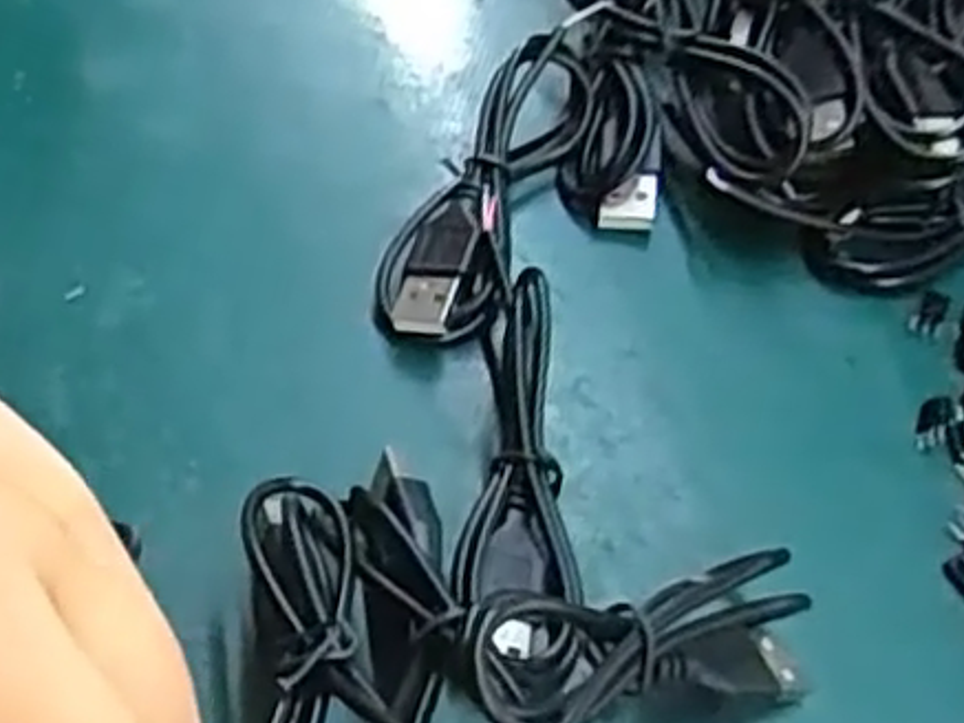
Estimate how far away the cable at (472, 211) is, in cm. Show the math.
Opposite edges: (573, 18), (408, 342)
Real size ~ 8.1 cm
Size in pixels = sqrt((573 - 408)**2 + (342 - 18)**2) = 364 px
Focal length ~ 1310 px
Distance = focal length * real size / size in pixels = 1310 * 8.1 / 364 = 29.2 cm
